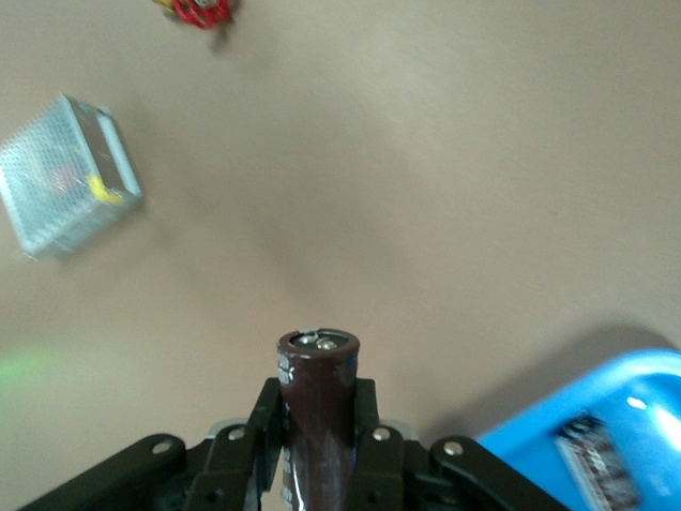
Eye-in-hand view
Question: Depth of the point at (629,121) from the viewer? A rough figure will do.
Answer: Approximately 10 inches.

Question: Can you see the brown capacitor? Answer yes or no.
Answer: Yes.

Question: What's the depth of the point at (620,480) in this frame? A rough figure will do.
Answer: Approximately 9 inches.

